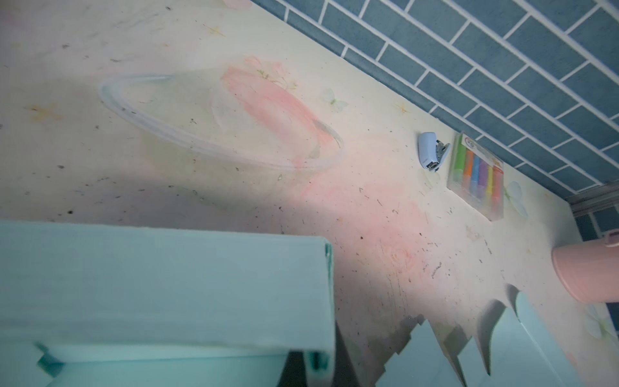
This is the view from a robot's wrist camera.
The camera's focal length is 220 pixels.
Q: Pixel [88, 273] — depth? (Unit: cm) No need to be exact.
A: 7 cm
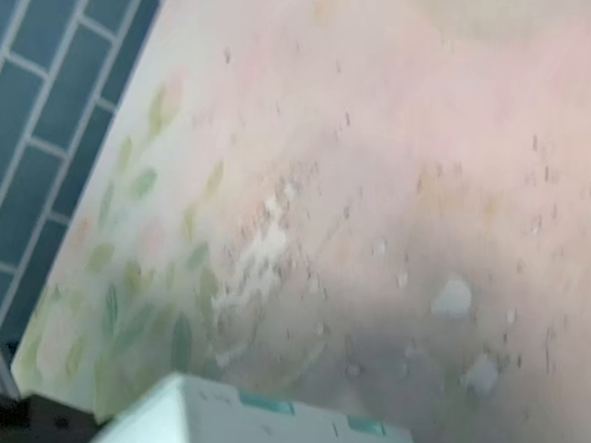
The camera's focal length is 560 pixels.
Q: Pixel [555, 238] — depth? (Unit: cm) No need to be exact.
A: 20 cm
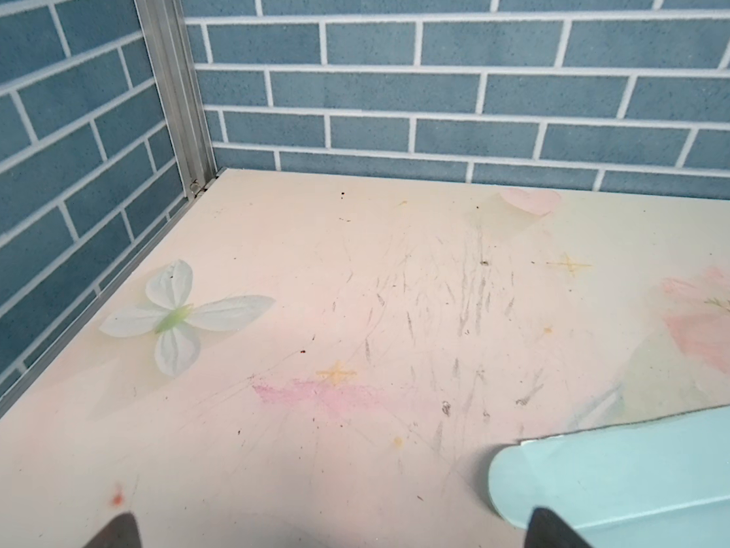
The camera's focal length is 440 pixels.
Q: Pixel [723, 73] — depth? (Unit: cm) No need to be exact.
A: 40 cm
